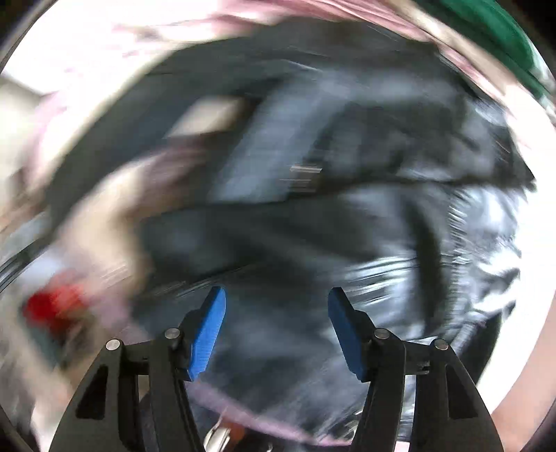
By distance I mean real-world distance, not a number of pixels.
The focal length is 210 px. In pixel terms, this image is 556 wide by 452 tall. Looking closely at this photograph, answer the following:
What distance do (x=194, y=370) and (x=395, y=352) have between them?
7.5 cm

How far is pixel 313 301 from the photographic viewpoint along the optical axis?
0.154 m

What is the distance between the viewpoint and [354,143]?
0.159m

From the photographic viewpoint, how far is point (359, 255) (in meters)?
0.152

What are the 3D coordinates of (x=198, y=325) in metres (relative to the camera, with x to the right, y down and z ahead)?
(-0.034, 0.039, 0.082)

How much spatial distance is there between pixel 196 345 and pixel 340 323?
0.220 ft

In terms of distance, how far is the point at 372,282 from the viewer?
152 millimetres

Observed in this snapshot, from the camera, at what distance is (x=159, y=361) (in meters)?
0.058

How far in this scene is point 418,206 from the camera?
150 millimetres

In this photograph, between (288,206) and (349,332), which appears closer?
(349,332)

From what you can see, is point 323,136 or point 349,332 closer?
point 349,332

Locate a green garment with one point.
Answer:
(500, 42)

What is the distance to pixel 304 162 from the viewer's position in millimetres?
161

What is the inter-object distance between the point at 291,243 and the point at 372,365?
0.106 metres

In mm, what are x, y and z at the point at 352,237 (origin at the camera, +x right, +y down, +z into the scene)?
(57, 2, 153)

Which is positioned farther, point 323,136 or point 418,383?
point 323,136

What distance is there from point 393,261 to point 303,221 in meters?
0.080

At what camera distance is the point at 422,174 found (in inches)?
5.99
